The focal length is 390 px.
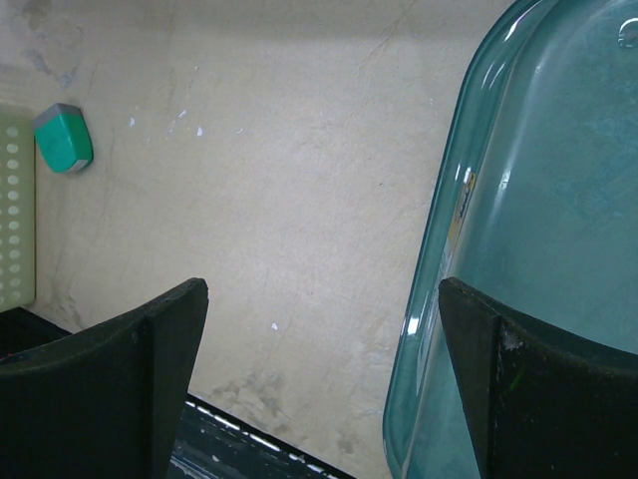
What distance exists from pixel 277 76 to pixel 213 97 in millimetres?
56

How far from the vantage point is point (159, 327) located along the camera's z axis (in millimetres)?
107

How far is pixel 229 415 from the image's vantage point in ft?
1.127

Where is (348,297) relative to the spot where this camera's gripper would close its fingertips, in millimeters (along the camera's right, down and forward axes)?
(18, 23, 135)

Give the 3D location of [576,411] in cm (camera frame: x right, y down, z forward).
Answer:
(4.4, 2.9, 6.8)

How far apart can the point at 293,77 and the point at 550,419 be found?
0.846ft

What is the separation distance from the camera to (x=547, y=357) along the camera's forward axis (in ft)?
0.253

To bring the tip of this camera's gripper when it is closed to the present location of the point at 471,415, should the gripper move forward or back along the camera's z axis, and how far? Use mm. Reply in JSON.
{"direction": "back", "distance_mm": 31}

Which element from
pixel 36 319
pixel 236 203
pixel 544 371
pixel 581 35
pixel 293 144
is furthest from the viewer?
pixel 36 319

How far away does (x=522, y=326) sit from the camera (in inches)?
3.72

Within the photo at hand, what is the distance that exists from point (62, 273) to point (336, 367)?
302 millimetres

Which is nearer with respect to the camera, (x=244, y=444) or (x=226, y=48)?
(x=226, y=48)

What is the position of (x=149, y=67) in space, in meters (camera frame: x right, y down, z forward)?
(-0.144, -0.145, 0.317)

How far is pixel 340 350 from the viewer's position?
29.4 cm

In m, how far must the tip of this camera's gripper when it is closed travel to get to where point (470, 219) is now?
0.137

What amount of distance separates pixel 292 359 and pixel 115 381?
0.235m

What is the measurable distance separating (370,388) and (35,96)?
40.6 centimetres

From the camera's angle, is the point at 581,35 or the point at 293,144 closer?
the point at 581,35

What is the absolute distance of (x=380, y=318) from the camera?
278 mm

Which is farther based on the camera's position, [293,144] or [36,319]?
[36,319]

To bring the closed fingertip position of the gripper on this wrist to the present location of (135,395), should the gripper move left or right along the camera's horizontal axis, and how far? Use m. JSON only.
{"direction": "left", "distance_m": 0.045}

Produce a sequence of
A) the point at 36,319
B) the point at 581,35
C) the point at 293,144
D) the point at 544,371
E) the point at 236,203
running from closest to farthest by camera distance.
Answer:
the point at 544,371
the point at 581,35
the point at 293,144
the point at 236,203
the point at 36,319

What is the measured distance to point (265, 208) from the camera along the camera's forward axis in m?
0.298

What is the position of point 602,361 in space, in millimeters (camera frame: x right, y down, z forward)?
(51, 21, 70)

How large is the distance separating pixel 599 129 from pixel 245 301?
0.264 m

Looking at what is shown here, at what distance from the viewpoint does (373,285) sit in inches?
10.88

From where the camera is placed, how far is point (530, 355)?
0.083 meters
